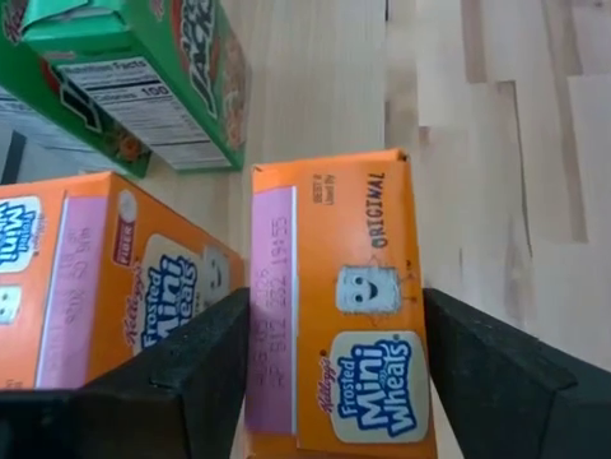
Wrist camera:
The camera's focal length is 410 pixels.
Between the surface at (x=117, y=355) and the surface at (x=392, y=94), the one more in the foreground is the surface at (x=117, y=355).
Looking at the surface at (x=87, y=329) and the surface at (x=331, y=55), the camera sits closer to the surface at (x=87, y=329).
Between the surface at (x=531, y=437) and the surface at (x=409, y=246), the object deeper in the scene is the surface at (x=409, y=246).
In this image, the depth of the surface at (x=71, y=230) is roughly 11.3 cm.
